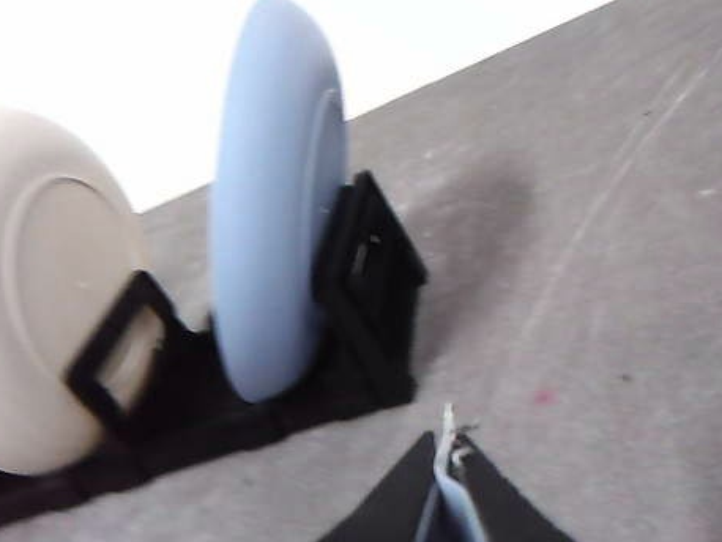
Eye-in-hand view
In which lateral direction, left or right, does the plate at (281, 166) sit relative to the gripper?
left
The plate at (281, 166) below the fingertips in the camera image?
no
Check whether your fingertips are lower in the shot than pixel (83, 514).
no
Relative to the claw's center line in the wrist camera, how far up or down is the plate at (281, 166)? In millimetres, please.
up: 23
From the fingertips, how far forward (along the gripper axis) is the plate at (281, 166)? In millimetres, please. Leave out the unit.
177
